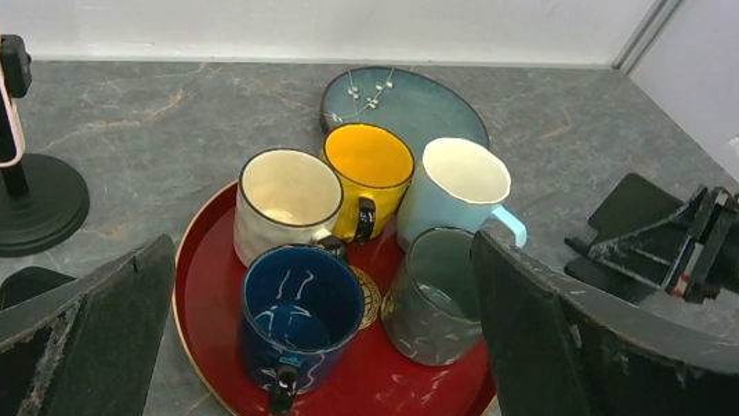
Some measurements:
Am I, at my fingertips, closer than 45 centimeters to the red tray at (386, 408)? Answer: yes
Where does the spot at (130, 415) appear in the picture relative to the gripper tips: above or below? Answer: below
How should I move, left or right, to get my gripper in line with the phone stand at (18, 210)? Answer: left
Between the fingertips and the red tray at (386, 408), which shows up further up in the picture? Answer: the fingertips
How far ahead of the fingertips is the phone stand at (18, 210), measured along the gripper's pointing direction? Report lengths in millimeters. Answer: 193 millimeters
